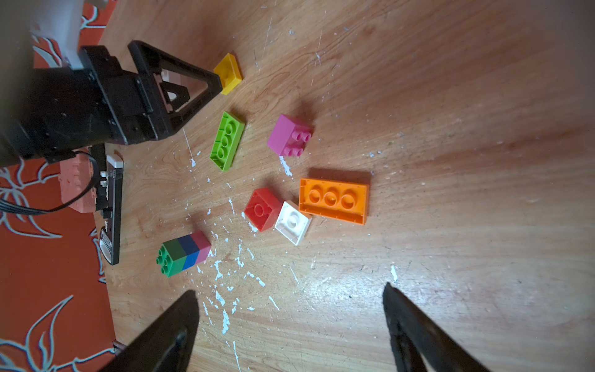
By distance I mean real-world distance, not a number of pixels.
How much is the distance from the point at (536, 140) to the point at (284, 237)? 21.0 centimetres
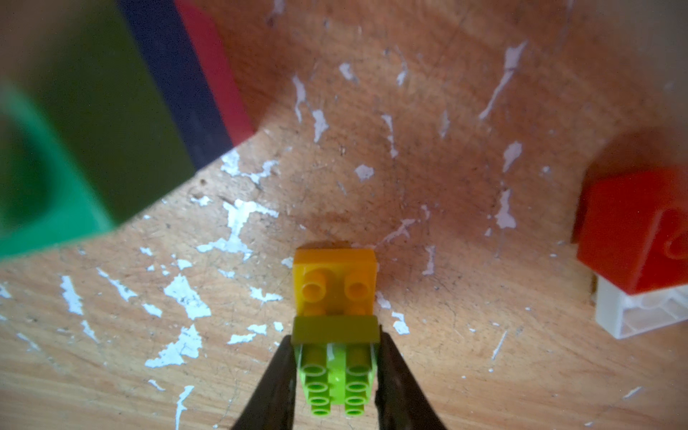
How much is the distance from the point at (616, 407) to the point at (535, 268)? 13.6 centimetres
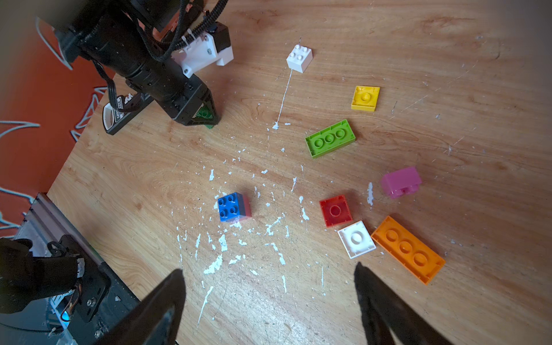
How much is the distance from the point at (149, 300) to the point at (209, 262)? 25.2 centimetres
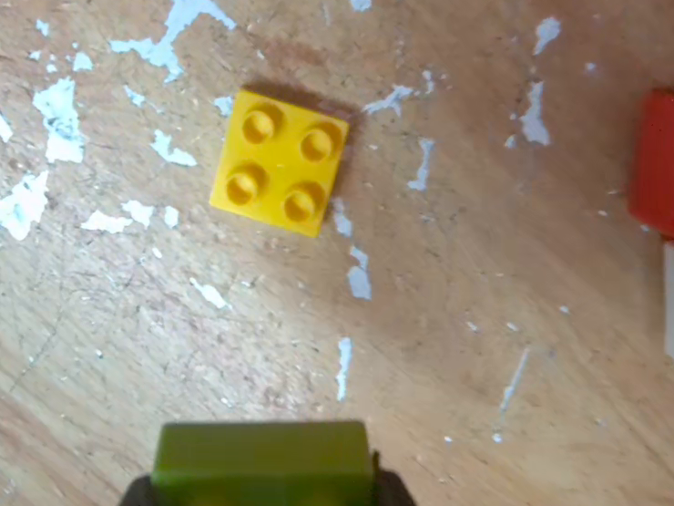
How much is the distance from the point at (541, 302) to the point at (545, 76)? 6.2 centimetres
